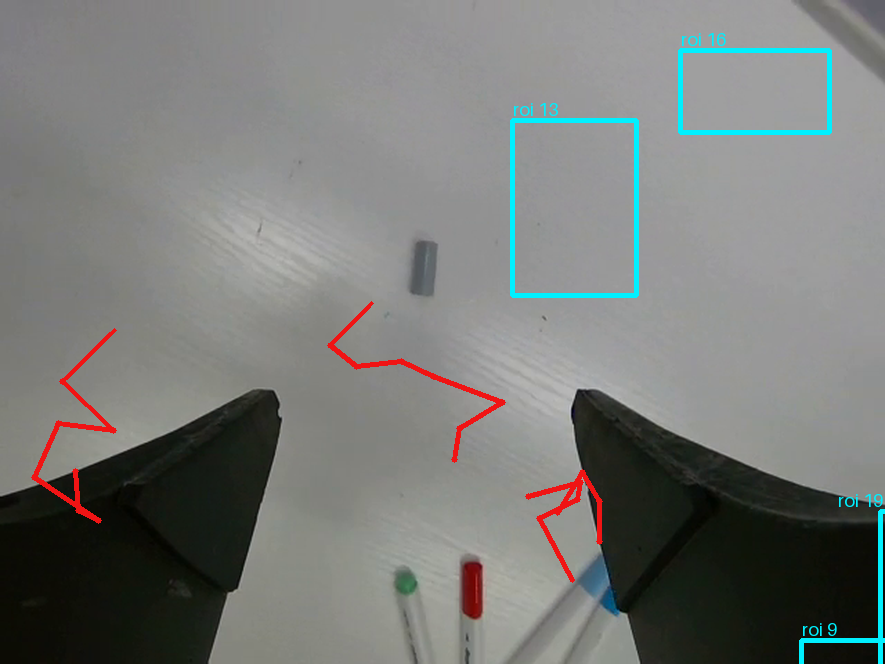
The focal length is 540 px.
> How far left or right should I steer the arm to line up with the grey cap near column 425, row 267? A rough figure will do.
left: 6 mm
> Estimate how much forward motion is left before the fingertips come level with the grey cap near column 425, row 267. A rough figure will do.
143 mm
